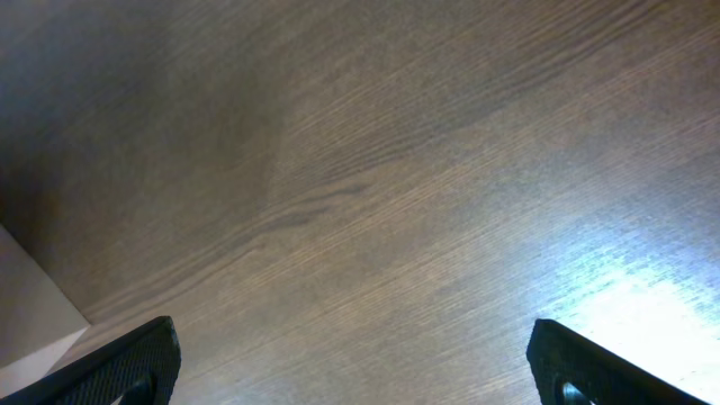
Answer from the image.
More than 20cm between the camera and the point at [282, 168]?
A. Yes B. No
A
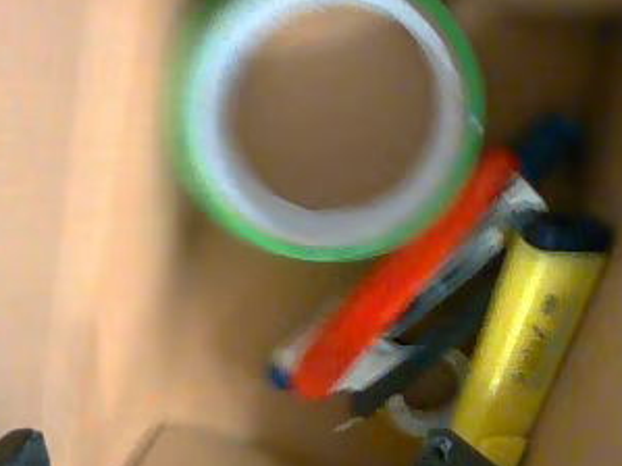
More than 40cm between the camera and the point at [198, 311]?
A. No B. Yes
A
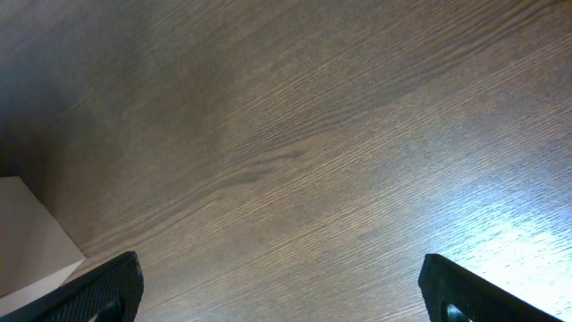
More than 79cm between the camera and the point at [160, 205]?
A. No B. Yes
A
